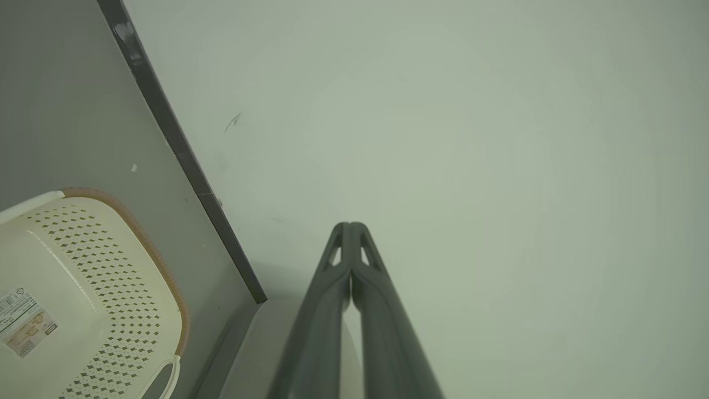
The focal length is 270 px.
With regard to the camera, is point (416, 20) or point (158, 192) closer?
point (416, 20)

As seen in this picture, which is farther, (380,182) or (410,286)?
(410,286)

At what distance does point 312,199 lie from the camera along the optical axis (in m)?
0.636

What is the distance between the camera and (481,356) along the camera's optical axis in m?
0.874

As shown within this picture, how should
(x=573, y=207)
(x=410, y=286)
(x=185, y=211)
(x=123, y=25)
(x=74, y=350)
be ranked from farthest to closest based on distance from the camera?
(x=410, y=286), (x=185, y=211), (x=573, y=207), (x=123, y=25), (x=74, y=350)

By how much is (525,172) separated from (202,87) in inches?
25.89

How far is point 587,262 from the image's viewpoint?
24.26 inches

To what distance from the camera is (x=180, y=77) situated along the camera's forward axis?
1.700ft

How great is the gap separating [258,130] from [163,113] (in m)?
0.206

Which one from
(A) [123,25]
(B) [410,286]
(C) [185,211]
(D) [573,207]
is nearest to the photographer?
(A) [123,25]

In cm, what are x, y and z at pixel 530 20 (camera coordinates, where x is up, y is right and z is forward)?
(26.3, 27.0, 40.1)

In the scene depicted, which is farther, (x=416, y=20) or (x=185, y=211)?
(x=185, y=211)

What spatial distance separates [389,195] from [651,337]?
2.869 ft

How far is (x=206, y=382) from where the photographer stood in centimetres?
55.6

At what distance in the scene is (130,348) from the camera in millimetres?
390

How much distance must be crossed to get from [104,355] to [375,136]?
1.866ft

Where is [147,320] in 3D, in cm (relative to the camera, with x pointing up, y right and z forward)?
(-19.8, -32.1, 40.7)

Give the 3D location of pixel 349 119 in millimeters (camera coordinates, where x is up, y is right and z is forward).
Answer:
(141, -10, 527)

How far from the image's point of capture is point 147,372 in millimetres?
366

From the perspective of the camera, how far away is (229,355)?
0.596m

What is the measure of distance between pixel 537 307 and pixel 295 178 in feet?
2.355

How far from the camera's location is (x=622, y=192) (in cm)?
51.7

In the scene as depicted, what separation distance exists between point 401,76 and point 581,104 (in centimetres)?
31.1
